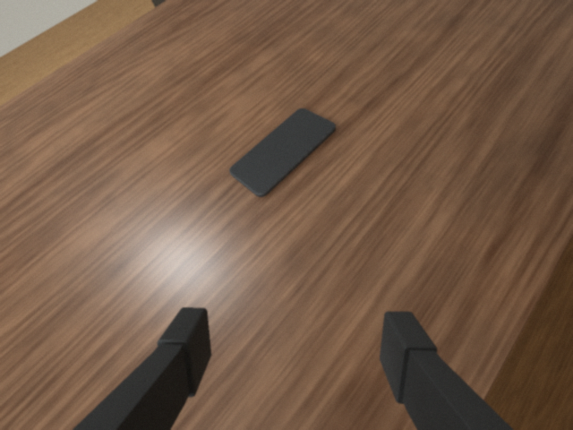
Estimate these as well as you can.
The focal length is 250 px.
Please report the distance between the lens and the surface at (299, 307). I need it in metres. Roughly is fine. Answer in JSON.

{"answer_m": 0.26}

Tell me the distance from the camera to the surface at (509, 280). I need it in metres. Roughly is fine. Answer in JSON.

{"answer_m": 0.23}

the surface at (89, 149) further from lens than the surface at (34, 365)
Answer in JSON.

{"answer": true}

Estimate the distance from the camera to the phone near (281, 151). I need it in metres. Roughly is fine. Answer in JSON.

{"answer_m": 0.35}

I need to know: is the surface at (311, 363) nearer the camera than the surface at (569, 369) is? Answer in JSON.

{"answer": true}

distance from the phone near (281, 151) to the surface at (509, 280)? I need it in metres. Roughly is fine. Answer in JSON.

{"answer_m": 0.29}

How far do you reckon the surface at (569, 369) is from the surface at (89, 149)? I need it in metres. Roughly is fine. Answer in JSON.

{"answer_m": 0.93}

